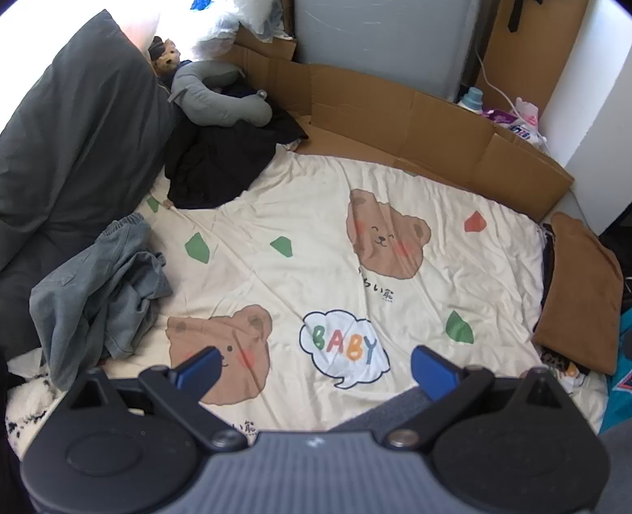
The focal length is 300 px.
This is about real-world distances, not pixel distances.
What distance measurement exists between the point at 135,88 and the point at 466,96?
0.833 m

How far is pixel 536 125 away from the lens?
606mm

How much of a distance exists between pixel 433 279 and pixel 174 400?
0.594 meters

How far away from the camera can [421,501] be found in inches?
1.45

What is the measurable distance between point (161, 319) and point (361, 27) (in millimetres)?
813

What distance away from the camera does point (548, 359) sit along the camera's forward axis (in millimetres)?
470

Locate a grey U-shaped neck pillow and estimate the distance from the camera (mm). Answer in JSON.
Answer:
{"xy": [213, 102], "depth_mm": 631}

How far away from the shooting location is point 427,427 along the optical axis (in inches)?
2.40

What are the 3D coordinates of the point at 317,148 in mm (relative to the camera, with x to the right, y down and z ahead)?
(3, -308, 822)

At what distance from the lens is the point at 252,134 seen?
679 millimetres

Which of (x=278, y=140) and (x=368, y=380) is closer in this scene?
(x=368, y=380)

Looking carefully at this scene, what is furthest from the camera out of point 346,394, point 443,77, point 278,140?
point 278,140

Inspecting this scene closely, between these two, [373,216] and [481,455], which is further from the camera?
[373,216]

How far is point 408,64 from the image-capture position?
2.015ft

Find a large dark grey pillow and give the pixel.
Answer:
(71, 147)

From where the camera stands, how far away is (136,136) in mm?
591

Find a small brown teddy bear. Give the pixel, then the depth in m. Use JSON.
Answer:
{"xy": [166, 59], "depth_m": 0.607}

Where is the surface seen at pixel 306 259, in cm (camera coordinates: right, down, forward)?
(-1.9, 0.6, 61.6)

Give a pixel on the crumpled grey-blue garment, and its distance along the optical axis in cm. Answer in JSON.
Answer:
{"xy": [99, 293], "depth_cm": 46.6}

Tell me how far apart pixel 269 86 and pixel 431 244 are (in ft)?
2.149

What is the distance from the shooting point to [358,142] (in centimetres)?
84.7
